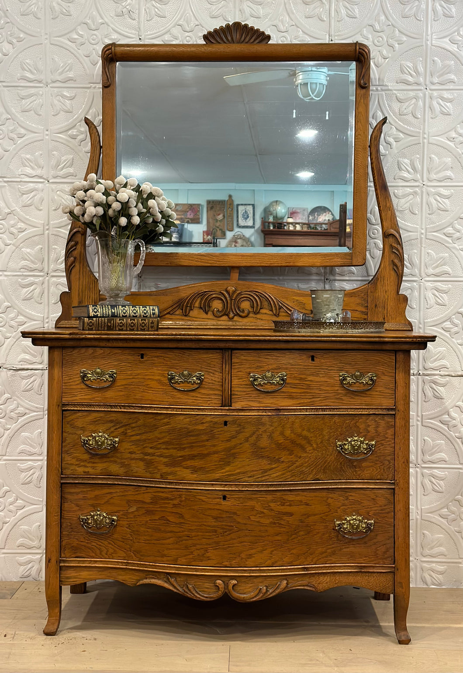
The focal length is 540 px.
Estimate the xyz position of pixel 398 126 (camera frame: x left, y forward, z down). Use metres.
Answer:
(-0.70, 2.26, -0.88)

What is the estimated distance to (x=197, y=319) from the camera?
217 centimetres

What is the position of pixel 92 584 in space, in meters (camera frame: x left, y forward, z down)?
(0.59, 2.27, 1.05)

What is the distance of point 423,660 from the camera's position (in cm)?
173

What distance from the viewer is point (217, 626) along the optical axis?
6.31 feet

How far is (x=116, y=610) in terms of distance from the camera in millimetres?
2045

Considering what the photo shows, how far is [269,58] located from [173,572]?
1965 millimetres

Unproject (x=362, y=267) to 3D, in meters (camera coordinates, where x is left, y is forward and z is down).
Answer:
(-0.56, 2.28, -0.29)

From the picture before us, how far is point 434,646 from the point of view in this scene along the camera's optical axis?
71.7 inches

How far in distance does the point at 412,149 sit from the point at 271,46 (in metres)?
0.72

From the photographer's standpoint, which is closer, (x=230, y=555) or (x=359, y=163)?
(x=230, y=555)

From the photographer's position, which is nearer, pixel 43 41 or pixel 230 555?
pixel 230 555

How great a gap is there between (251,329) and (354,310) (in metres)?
0.44

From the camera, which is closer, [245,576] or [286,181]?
[245,576]

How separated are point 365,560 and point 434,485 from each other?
72 cm

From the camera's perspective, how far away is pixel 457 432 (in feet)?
7.58

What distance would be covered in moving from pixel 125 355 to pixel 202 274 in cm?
68

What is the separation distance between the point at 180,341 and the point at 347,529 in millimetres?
806

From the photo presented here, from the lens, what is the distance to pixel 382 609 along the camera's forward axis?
6.86 ft

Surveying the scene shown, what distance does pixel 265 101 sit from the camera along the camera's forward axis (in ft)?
7.16

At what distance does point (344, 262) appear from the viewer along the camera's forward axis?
2.18 m
